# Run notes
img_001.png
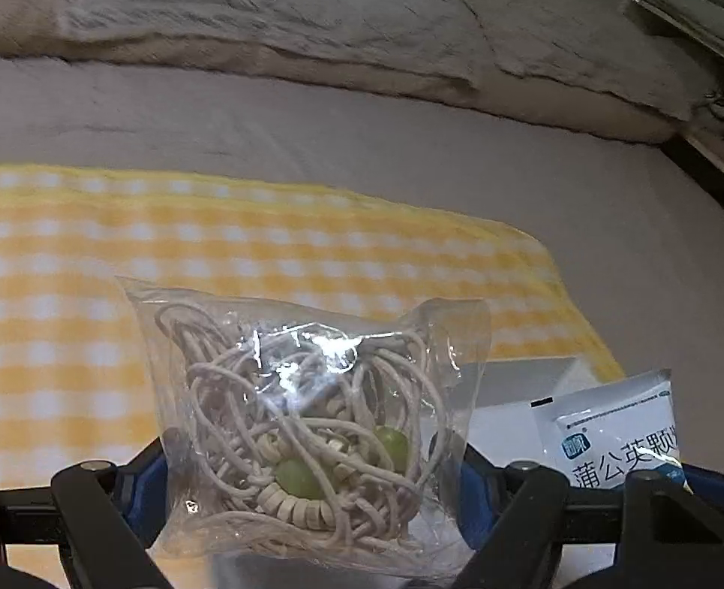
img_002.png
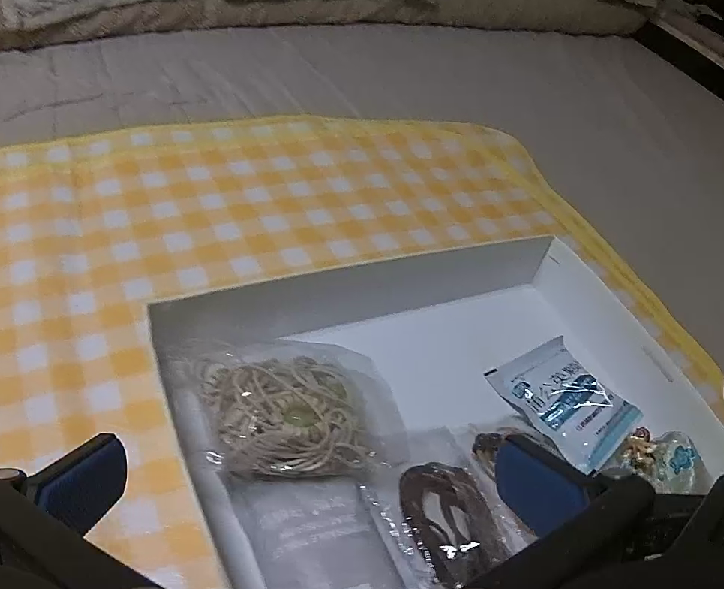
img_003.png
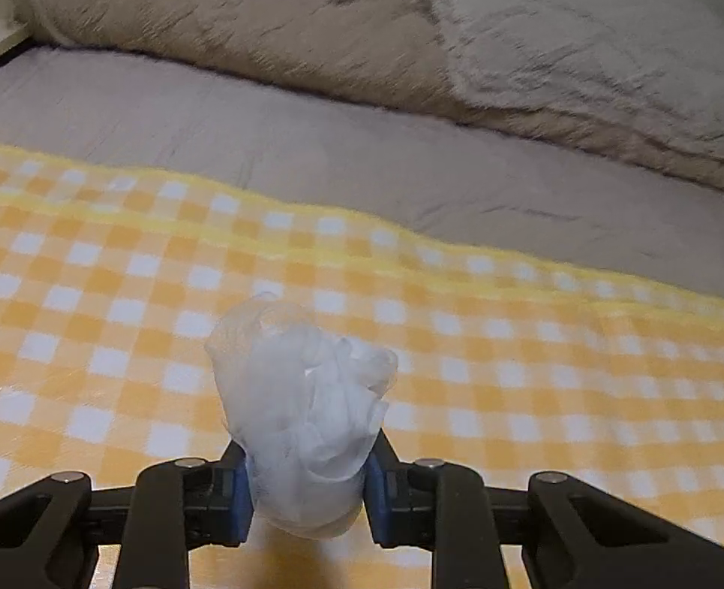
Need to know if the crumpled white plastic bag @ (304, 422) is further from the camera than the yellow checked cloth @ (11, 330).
No.
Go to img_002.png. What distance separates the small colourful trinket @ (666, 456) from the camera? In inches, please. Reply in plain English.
It's roughly 11.8 inches from the lens.
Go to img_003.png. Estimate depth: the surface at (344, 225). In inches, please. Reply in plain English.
That's 16.2 inches.
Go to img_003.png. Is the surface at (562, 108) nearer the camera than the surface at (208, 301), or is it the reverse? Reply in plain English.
It's the surface at (208, 301).
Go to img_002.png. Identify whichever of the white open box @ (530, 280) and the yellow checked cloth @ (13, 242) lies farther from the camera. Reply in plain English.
The farther one is the white open box.
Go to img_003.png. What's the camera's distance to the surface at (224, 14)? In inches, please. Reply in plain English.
22.6 inches.
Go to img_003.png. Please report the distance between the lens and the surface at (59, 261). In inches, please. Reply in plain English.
It's about 12.0 inches away.
